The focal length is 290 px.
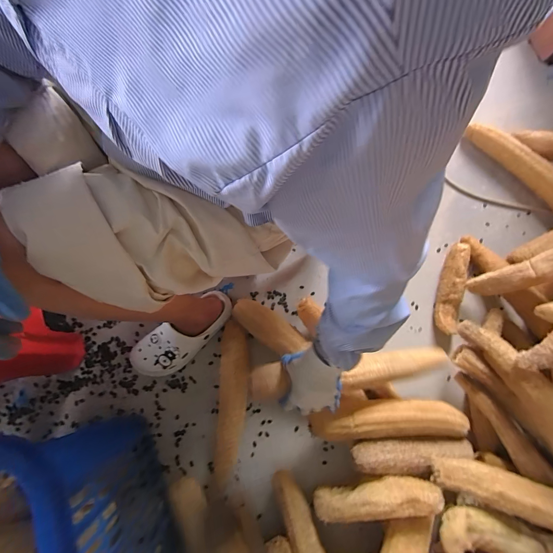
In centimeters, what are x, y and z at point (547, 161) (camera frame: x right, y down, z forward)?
(71.9, -30.5, 77.5)

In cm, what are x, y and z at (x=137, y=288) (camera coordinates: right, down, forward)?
(-17.4, 1.5, 36.5)

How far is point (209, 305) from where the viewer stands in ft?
2.19

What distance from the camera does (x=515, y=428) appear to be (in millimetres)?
617

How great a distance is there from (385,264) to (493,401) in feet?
1.91

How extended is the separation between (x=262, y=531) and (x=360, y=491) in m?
0.25

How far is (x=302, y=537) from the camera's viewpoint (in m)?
0.59

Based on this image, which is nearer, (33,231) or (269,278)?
(33,231)

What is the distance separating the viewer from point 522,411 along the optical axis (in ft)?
1.98

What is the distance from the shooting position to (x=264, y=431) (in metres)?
0.70

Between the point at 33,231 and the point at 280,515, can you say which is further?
the point at 280,515

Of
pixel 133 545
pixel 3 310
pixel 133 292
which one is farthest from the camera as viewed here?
pixel 133 545

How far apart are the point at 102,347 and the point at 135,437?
9.02 inches

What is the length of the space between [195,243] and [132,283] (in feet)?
0.30

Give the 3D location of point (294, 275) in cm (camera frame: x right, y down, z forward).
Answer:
(4.9, -0.2, 77.1)

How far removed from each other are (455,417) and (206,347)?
0.58m

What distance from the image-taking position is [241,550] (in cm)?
56.1

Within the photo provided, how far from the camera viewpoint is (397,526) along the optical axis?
56.5 cm

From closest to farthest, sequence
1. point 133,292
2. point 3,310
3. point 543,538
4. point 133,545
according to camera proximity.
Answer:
point 3,310, point 133,292, point 133,545, point 543,538

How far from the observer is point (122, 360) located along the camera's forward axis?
72.8cm

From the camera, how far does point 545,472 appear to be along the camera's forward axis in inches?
22.77

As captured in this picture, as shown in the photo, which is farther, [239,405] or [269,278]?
[269,278]

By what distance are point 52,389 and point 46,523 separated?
0.50 m
